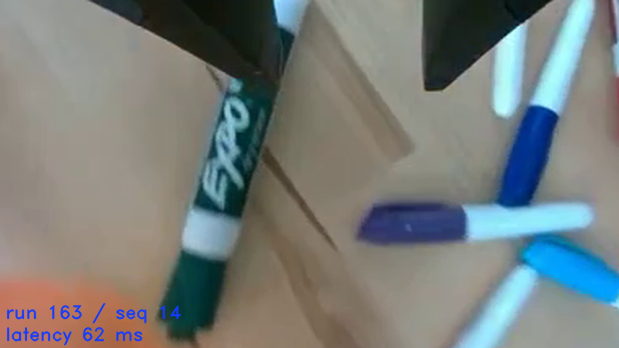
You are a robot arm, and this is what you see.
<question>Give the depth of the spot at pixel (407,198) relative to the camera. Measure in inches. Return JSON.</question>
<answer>{"value_in": 7.4}</answer>
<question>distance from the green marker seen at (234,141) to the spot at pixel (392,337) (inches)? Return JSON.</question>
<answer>{"value_in": 3.4}</answer>
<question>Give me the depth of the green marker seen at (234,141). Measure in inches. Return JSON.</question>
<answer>{"value_in": 7.0}</answer>
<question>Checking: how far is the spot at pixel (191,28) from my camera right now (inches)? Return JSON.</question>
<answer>{"value_in": 3.2}</answer>
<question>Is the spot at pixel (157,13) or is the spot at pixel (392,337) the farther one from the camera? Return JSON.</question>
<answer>{"value": "spot at pixel (392,337)"}</answer>
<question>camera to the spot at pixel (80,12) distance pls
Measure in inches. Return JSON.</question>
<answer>{"value_in": 7.5}</answer>
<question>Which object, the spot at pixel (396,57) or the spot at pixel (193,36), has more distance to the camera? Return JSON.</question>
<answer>{"value": "spot at pixel (396,57)"}</answer>
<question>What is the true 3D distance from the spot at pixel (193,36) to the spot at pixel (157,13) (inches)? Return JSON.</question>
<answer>{"value_in": 0.3}</answer>
